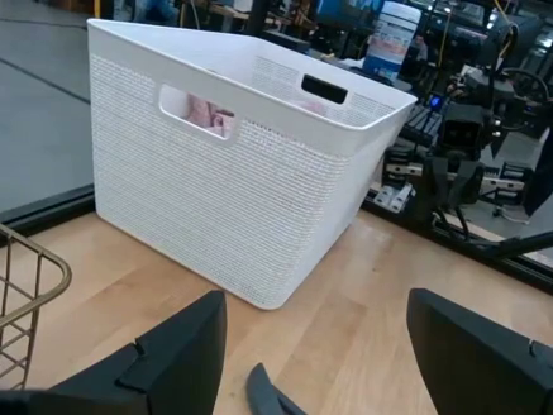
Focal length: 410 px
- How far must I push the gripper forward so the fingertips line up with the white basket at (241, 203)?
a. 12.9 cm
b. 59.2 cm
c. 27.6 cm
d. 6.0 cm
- c.
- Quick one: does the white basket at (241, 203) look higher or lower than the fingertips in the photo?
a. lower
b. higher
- b.
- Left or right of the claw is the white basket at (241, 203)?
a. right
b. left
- b.
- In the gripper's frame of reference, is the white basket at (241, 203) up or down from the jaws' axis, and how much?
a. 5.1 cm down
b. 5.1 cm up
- a.
